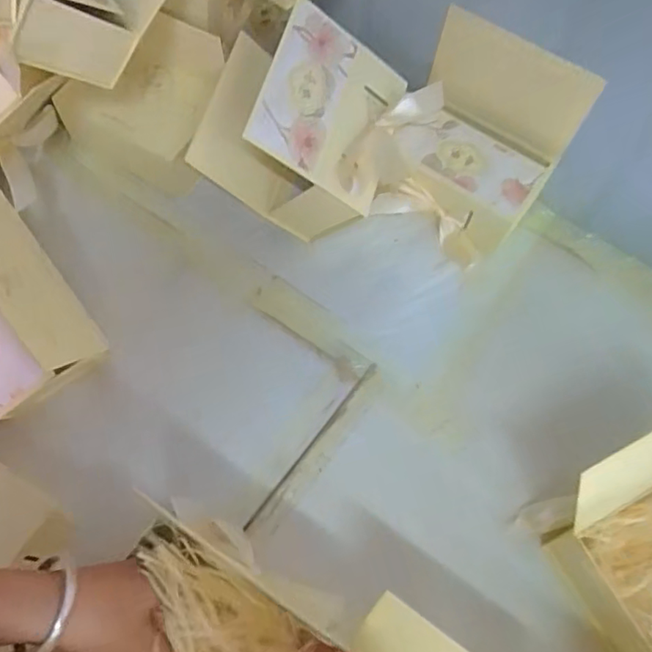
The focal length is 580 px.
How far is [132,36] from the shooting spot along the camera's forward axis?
504 mm

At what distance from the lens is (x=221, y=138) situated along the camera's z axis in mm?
552

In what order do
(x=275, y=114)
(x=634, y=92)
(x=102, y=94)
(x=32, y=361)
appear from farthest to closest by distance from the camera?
(x=102, y=94) → (x=634, y=92) → (x=275, y=114) → (x=32, y=361)

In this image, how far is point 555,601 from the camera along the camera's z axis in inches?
18.25

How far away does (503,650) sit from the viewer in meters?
0.431

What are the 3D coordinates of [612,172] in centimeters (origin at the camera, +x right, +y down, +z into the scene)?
(29.4, -15.7, 59.3)

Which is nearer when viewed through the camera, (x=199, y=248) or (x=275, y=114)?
(x=275, y=114)

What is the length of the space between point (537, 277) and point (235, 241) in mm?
318

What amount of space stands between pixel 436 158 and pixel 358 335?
19.4 cm

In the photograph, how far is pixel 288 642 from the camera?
0.374m

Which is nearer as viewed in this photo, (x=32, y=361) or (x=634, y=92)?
(x=32, y=361)

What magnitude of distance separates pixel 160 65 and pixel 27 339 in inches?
13.09

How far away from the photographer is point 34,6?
439 mm

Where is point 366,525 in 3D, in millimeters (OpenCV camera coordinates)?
(34, 167, 483)

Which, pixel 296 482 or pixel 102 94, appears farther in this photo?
pixel 102 94

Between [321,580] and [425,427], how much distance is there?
0.520 feet

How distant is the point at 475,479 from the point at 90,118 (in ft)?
1.744

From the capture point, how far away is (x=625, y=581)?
434 mm

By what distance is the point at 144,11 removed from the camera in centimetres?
49.4

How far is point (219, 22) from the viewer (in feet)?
1.859

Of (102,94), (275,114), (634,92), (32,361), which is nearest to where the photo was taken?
(32,361)

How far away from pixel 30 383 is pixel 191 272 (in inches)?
8.12

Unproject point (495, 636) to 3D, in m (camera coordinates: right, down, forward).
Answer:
(0.127, 0.234, 0.436)
